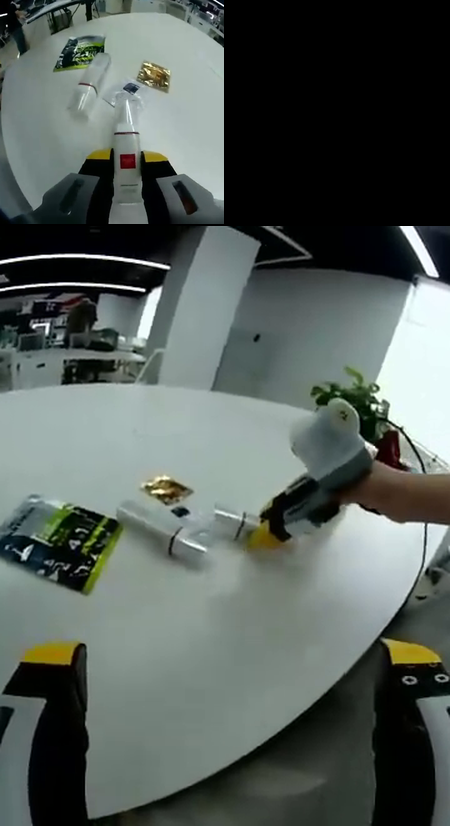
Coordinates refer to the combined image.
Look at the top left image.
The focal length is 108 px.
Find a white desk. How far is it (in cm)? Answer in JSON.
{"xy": [211, 112], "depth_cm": 17.9}
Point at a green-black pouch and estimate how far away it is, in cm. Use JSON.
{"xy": [80, 52], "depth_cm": 22.5}
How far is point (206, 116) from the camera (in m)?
0.172
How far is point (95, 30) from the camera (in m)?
0.302
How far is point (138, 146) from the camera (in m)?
0.106
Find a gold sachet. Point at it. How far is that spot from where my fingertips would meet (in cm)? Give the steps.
Where the fingertips would meet: pixel (137, 146), depth ≈ 12.8 cm
Gold sachet: pixel (153, 75), depth ≈ 20.7 cm
Forward = object depth - fingertip depth = 20.7 - 12.8 = 7.9 cm
Right of the fingertips ≈ 4.0 cm
Down from the fingertips ≈ -11.1 cm
Total distance = √(forward² + right² + down²) = √(7.9² + 4.0² + (-11.1)²) = 14.2 cm
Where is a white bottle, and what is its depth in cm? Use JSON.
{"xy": [126, 148], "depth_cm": 10.2}
